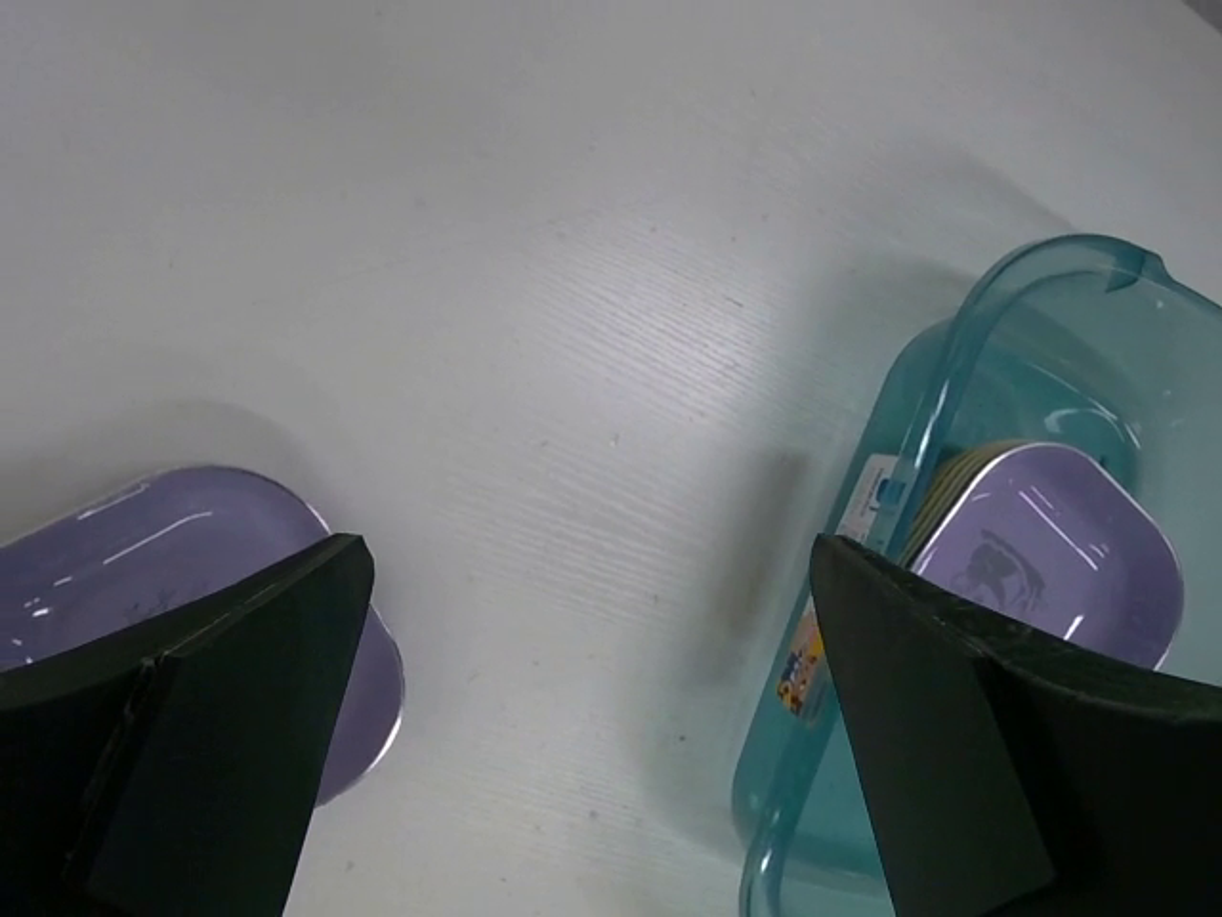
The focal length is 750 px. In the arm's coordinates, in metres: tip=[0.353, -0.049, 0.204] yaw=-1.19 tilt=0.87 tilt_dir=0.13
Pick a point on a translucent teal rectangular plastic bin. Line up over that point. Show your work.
Translucent teal rectangular plastic bin: pixel (1075, 344)
Where the gripper would land: (481, 484)
Offset right in the picture ≈ 0.309 m
Offset up in the picture ≈ 0.067 m
Picture right, in the arm's axes = (cos(yaw), sin(yaw)) = (cos(-1.19), sin(-1.19)) = (0.372, -0.928)
Picture up, in the arm's axes = (-sin(yaw), cos(yaw)) = (0.928, 0.372)
Move = offset right * picture right + offset up * picture up = 0.309 * (0.372, -0.928) + 0.067 * (0.928, 0.372) = (0.177, -0.262) m
New position = tip + move = (0.353, -0.049) + (0.177, -0.262) = (0.530, -0.311) m
Distance to move = sqrt(0.177^2 + (-0.262)^2) = 0.316 m
Lined up before the move (within 0.02 m)? 0.316 >= 0.02, so no
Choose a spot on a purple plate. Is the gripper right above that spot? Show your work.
Purple plate: pixel (1041, 543)
Where the gripper would land: (481, 484)
Offset right in the picture ≈ 0.271 m
Offset up in the picture ≈ -0.035 m
Picture right, in the arm's axes = (cos(yaw), sin(yaw)) = (cos(-1.19), sin(-1.19)) = (0.372, -0.928)
Picture up, in the arm's axes = (-sin(yaw), cos(yaw)) = (0.928, 0.372)
Move = offset right * picture right + offset up * picture up = 0.271 * (0.372, -0.928) + (-0.035) * (0.928, 0.372) = (0.068, -0.265) m
New position = tip + move = (0.353, -0.049) + (0.068, -0.265) = (0.421, -0.314) m
Distance to move = sqrt(0.068^2 + (-0.265)^2) = 0.274 m
Lined up (within 0.02 m)? 0.274 >= 0.02, so no
